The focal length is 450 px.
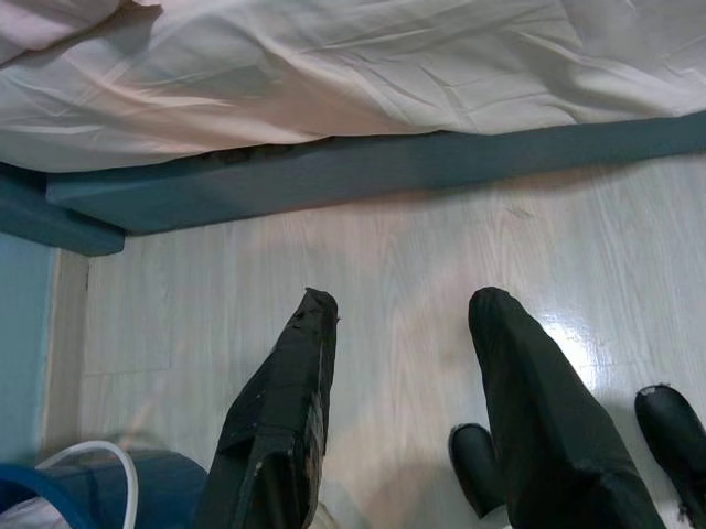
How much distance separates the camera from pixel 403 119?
1.420ft

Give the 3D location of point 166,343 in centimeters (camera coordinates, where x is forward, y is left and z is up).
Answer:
(73.4, 32.0, -13.0)

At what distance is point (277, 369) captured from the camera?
2.95 inches

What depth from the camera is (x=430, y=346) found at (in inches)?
25.63

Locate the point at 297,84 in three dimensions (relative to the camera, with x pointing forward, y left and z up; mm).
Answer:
(389, 55, 157)

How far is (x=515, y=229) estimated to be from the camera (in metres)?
0.669

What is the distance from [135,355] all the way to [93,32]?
542mm

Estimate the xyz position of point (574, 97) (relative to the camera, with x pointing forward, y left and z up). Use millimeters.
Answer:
(436, -210, 164)

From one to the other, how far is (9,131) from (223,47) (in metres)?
0.255

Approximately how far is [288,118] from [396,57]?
0.126 m

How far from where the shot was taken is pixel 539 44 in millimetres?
370

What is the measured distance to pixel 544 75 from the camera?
1.343 feet

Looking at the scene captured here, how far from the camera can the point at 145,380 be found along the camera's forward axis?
0.725 meters

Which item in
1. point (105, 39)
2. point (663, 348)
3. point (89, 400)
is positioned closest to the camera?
point (105, 39)

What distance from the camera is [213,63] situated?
1.198ft

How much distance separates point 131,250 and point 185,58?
516 millimetres

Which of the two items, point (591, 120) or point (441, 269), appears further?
point (441, 269)

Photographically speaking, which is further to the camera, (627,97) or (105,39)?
(627,97)

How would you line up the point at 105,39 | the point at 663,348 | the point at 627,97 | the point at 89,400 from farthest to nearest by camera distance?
the point at 89,400
the point at 663,348
the point at 627,97
the point at 105,39

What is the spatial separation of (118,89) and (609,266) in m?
0.648

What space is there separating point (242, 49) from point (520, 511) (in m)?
0.374

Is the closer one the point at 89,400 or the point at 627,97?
the point at 627,97

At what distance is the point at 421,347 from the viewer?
65.8 centimetres
